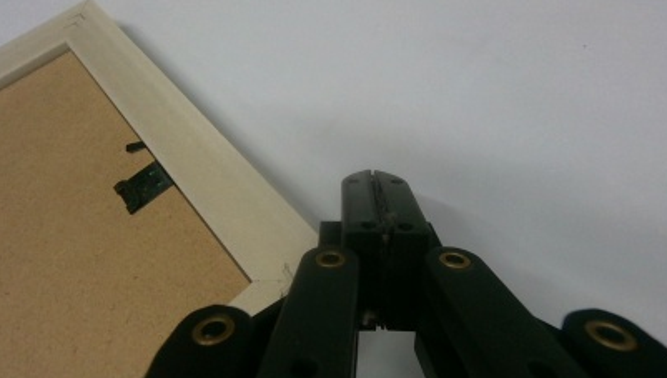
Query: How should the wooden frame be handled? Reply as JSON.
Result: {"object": "wooden frame", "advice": "Grip the edge gently and avoid pressing on the brown backing"}
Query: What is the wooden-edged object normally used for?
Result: Displaying a picture
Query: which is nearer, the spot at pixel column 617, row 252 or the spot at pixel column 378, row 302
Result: the spot at pixel column 378, row 302
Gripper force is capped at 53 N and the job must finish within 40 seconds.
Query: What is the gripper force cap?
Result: 53 N
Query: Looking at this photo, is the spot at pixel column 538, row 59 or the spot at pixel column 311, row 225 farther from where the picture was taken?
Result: the spot at pixel column 538, row 59
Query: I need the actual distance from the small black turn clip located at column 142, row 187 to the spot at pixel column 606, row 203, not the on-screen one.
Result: approx. 6.4 inches
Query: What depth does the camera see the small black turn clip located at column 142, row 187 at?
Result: approx. 5.3 inches
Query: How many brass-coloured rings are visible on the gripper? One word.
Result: Four
